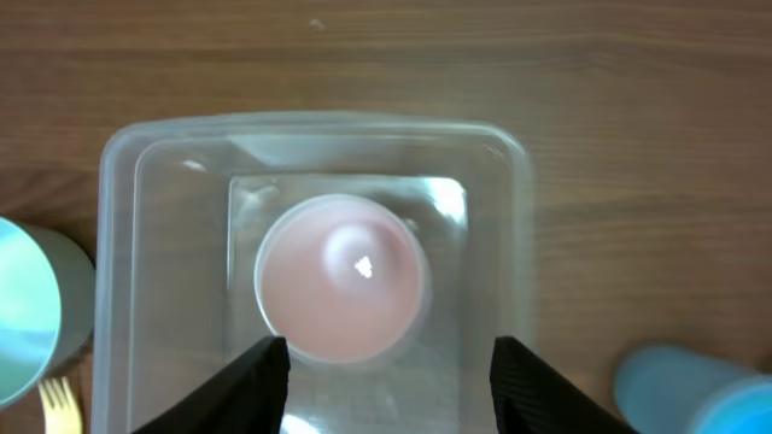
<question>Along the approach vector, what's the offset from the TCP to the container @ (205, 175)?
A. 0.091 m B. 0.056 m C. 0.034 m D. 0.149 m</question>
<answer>D.</answer>
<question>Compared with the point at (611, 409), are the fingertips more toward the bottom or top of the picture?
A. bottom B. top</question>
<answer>B.</answer>
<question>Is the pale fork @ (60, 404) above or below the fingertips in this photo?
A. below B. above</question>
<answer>A.</answer>
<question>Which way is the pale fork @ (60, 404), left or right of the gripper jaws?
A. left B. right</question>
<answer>A.</answer>
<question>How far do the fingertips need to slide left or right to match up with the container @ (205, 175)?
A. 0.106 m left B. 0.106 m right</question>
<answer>A.</answer>
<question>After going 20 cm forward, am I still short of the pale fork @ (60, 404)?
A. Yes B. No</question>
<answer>B.</answer>
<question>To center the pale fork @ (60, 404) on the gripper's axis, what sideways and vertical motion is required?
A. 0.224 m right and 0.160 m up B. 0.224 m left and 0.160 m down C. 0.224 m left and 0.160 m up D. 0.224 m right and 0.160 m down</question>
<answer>B.</answer>
